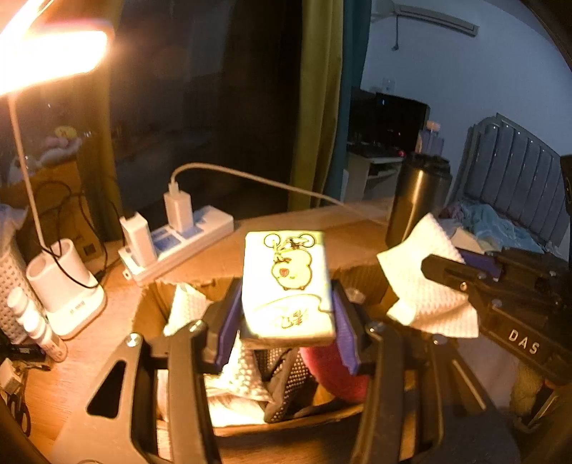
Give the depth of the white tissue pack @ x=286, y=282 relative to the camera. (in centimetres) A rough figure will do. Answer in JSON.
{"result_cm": 11}

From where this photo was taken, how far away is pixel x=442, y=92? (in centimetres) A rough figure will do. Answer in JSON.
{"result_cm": 120}

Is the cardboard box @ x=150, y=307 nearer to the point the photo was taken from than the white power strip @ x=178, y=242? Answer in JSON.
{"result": true}

